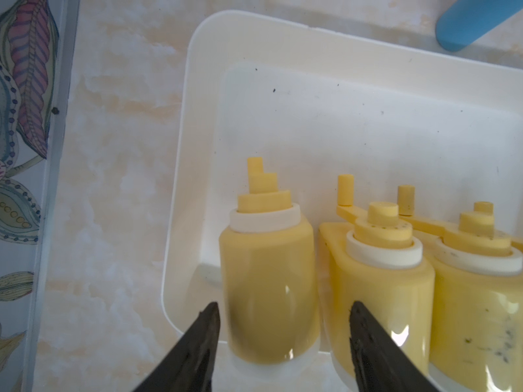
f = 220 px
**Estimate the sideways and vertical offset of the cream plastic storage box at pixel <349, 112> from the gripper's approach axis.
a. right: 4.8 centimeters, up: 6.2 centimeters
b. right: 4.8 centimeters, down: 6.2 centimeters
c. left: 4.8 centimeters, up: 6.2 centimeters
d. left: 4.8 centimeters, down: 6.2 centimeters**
a.

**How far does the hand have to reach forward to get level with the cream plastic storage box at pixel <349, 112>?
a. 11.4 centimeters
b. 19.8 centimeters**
a.

